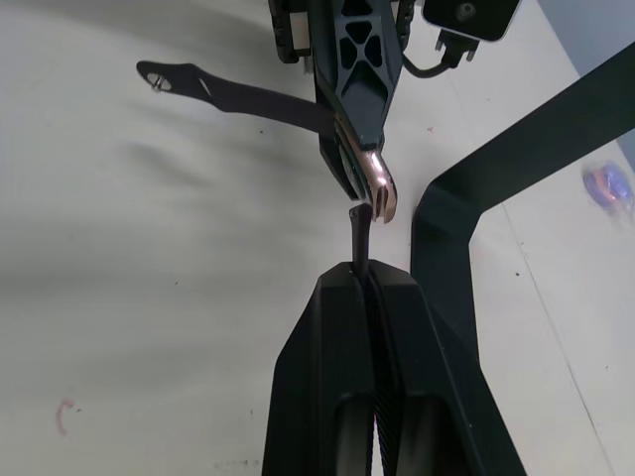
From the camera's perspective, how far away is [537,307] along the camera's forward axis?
0.296 m

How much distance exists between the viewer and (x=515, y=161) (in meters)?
0.235

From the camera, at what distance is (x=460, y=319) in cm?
24.0

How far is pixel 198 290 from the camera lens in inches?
6.54

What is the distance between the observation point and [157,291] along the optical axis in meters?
0.157

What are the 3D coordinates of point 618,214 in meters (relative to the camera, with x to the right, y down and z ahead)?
(0.362, -0.021, 0.470)

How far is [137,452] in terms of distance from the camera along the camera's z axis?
13.0cm

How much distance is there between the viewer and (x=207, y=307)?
6.47 inches

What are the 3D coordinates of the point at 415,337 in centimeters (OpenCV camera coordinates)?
(1.6, 1.7, 6.5)

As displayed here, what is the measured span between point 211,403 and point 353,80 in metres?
0.127

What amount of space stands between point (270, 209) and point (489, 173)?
0.468ft

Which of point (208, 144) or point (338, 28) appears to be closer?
point (338, 28)

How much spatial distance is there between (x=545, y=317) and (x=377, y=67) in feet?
0.856

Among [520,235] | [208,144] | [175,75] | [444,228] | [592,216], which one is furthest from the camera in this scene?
[592,216]

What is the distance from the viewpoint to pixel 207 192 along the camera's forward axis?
190mm

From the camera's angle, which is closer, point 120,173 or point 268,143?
point 120,173

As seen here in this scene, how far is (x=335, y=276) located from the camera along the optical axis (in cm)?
8.5

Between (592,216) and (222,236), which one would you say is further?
(592,216)

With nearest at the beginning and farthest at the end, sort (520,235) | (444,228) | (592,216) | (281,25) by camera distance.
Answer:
1. (281,25)
2. (444,228)
3. (520,235)
4. (592,216)

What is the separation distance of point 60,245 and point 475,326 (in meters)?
0.226

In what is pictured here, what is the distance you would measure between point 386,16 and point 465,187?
0.161 m

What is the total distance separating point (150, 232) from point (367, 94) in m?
0.107

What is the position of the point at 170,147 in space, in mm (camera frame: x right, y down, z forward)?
(-73, -42, 190)
